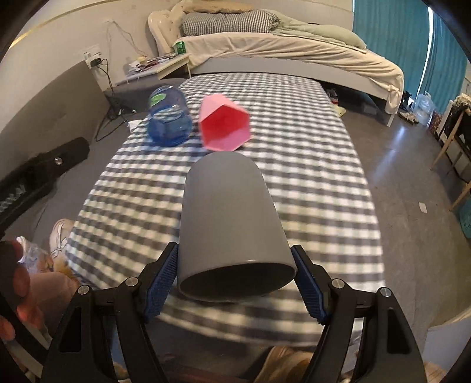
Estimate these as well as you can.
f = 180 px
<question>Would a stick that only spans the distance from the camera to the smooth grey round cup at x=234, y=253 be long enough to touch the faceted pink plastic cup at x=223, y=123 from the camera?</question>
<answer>no</answer>
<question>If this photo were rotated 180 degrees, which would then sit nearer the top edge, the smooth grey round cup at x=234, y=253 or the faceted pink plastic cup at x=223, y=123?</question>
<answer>the smooth grey round cup</answer>
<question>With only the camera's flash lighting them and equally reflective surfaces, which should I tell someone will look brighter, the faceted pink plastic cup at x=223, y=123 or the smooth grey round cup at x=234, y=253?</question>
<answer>the smooth grey round cup</answer>
